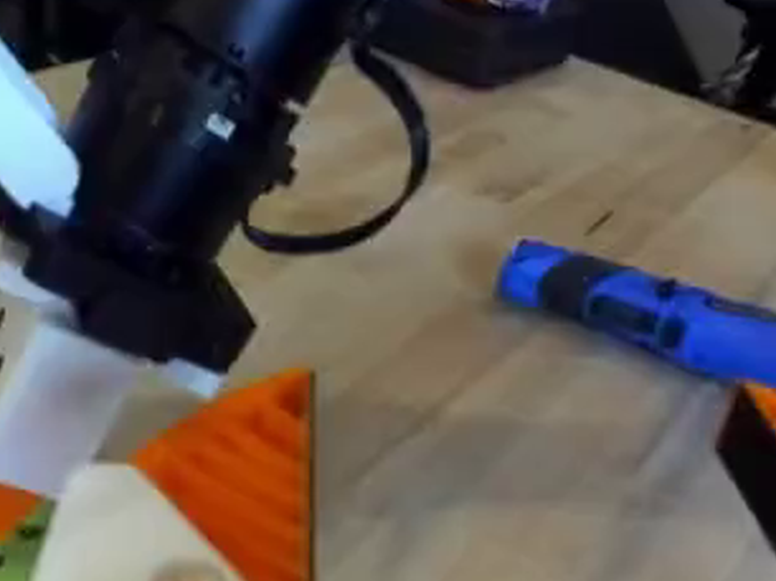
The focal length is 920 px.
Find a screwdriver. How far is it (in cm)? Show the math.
Pixel: (718, 336)
Edge pixels: (701, 375), (725, 297)
Size in pixels = sqrt((725 - 701)^2 + (375 - 297)^2) = 82 px
Actual size: about 4.4 cm
Distance = focal length * actual size / size in pixels = 920 * 4.4 / 82 = 49.4 cm
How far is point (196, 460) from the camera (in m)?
0.139
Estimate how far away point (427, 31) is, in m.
0.853
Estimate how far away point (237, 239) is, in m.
0.576
